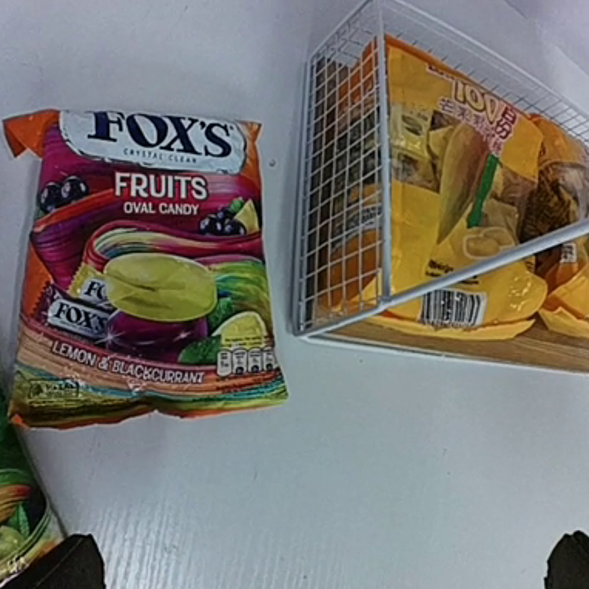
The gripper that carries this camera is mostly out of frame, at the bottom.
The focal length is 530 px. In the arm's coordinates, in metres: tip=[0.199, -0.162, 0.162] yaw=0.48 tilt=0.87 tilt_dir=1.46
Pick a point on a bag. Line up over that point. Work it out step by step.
Bag: pixel (145, 307)
Going straight down, the gripper lands at: (132, 485)
Error right in the image ~ -0.005 m (measured parallel to the ground, though from here the point appears right of the landing spot)
Error up in the image ~ 0.079 m
Image right, in the arm's axes = (cos(yaw), sin(yaw)) = (cos(0.48), sin(0.48)) = (0.887, 0.462)
Image up, in the arm's axes = (-sin(yaw), cos(yaw)) = (-0.462, 0.887)
Move = error right * image right + error up * image up = -0.005 * (0.887, 0.462) + 0.079 * (-0.462, 0.887) = (-0.041, 0.068) m
Target = tip + move = (0.199, -0.162) + (-0.041, 0.068) = (0.158, -0.094) m
Length of the move = sqrt((-0.041)**2 + 0.068**2) = 0.079 m
Lined up already (within 0.02 m)? 0.079 >= 0.02, so no
